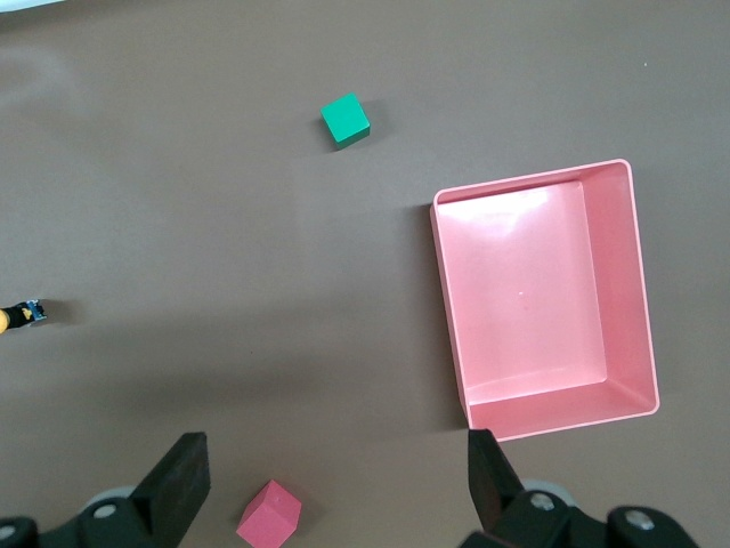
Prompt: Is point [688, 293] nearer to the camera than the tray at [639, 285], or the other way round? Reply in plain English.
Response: The tray at [639, 285] is in front.

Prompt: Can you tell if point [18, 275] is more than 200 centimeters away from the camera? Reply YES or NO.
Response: NO.

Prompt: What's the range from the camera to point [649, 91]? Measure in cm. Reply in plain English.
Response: It's 60.7 centimeters away.

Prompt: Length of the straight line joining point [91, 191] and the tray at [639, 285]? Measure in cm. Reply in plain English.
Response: 74.6 centimeters or so.

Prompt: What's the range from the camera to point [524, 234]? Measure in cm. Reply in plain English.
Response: Roughly 62.4 centimeters.

